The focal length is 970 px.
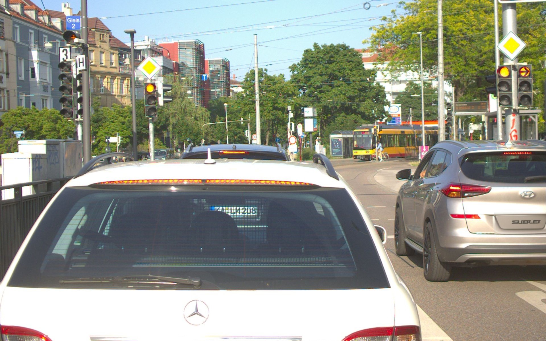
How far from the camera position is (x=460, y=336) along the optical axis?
8116 mm

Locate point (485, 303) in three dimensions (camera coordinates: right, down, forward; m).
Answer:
(2.17, 1.38, 9.90)

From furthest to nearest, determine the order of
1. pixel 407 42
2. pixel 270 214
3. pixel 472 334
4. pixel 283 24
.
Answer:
1. pixel 407 42
2. pixel 283 24
3. pixel 472 334
4. pixel 270 214

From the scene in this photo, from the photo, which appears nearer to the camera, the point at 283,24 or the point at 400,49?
the point at 283,24

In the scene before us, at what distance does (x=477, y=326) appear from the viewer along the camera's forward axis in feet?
28.3

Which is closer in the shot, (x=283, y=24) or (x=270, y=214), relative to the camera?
(x=270, y=214)

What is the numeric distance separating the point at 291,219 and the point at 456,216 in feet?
23.0

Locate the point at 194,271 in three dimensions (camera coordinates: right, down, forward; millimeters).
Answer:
(-269, 362, 3398)

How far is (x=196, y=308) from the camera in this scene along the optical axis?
130 inches

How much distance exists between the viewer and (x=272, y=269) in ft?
13.5

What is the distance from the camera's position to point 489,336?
26.7 ft

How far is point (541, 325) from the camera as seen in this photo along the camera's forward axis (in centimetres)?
847

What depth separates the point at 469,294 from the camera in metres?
10.5

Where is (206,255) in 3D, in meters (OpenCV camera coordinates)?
(-0.22, 0.30, 3.31)

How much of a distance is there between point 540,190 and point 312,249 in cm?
704

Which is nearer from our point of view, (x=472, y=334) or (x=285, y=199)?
(x=285, y=199)

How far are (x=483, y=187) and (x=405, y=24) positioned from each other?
60.7 meters

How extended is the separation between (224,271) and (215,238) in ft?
1.28

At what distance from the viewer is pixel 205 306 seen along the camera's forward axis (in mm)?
3291

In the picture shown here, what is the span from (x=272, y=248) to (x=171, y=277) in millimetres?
371

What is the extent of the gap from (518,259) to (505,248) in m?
0.18

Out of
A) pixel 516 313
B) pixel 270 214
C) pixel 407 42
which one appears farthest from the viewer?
pixel 407 42

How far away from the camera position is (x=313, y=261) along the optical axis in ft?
11.1
